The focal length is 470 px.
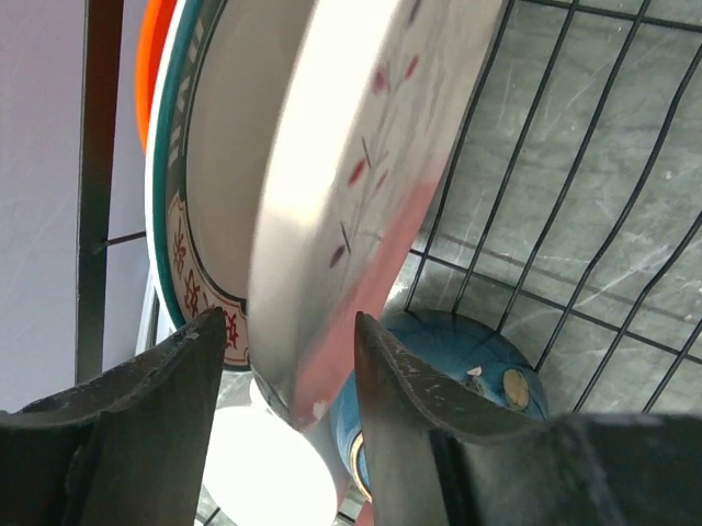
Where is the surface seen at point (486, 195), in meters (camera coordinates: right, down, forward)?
(0.075, -0.037, 0.271)

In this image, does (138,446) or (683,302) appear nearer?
(138,446)

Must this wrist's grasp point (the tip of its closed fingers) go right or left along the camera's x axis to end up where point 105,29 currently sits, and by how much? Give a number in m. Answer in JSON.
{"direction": "left", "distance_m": 0.064}

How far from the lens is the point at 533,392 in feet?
0.839

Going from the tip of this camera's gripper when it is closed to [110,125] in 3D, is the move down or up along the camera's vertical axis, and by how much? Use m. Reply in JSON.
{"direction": "up", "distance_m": 0.070}

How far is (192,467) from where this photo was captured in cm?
10.6

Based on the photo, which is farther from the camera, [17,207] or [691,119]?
[17,207]

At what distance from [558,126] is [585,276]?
3.16 inches

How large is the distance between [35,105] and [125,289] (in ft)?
0.620

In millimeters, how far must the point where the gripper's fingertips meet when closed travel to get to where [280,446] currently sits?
169

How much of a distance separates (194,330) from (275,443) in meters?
0.194

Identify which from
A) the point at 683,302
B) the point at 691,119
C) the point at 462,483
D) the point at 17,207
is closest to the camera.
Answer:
the point at 462,483

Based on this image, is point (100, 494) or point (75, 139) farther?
point (75, 139)

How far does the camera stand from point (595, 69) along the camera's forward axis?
237 millimetres

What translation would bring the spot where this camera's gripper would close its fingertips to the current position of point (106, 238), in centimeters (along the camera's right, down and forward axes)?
(-8.3, -2.9, 4.3)

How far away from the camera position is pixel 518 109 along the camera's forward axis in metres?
0.253

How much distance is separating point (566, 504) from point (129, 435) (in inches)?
2.32

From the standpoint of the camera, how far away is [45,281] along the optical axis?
328 mm

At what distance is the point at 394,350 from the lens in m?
0.110

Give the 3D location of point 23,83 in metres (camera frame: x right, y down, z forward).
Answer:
(-0.186, -0.102, 0.251)

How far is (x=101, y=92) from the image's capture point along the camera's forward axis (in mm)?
163

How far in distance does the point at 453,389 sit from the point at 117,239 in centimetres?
16.4

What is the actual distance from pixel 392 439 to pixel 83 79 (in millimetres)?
157

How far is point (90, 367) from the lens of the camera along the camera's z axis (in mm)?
211

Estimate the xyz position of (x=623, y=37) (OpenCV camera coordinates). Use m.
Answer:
(0.125, -0.104, 0.230)

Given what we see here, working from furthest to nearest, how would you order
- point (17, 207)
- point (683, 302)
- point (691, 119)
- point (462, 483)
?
point (17, 207) > point (683, 302) > point (691, 119) > point (462, 483)

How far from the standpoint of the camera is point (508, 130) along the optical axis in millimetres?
258
